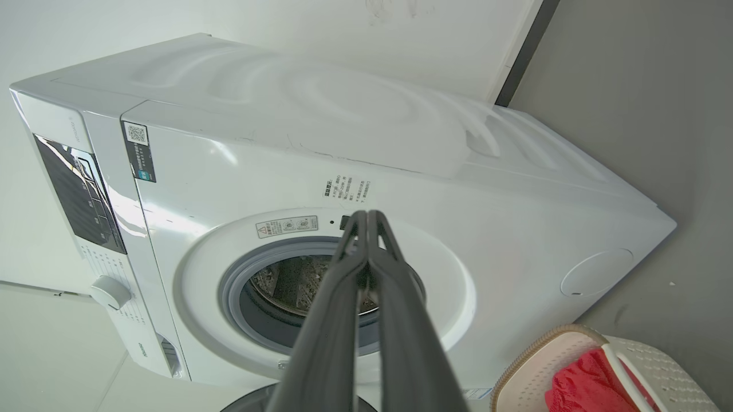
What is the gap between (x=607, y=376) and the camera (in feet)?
1.266

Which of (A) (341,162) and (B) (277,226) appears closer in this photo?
(A) (341,162)

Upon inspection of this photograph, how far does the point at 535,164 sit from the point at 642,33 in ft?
1.213

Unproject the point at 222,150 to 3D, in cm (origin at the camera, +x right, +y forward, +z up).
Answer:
(-14.5, 28.6, 5.3)

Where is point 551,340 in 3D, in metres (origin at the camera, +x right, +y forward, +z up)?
(0.288, 0.428, -0.214)

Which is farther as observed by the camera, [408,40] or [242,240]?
[408,40]

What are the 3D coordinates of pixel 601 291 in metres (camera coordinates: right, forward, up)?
(0.398, 0.464, -0.151)

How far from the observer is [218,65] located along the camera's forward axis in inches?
18.25

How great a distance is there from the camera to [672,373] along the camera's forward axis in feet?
1.105

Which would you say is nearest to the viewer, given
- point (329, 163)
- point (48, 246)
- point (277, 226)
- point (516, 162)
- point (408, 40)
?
point (329, 163)

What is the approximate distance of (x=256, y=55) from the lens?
57.2 cm

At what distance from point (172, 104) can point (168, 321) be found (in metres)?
0.364

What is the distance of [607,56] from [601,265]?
450 mm

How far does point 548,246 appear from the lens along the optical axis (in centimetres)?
38.9

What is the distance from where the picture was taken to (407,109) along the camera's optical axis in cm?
52.2

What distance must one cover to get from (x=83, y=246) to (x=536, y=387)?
2.516 feet

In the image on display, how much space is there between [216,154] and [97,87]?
0.161 metres

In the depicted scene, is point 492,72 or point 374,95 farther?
point 492,72

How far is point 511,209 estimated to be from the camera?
0.347 metres

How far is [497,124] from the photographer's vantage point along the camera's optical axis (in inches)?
23.98

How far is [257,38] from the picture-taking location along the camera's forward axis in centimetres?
76.3

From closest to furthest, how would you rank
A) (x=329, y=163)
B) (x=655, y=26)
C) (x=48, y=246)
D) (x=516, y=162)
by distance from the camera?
(x=329, y=163)
(x=516, y=162)
(x=655, y=26)
(x=48, y=246)

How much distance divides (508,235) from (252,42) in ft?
2.616
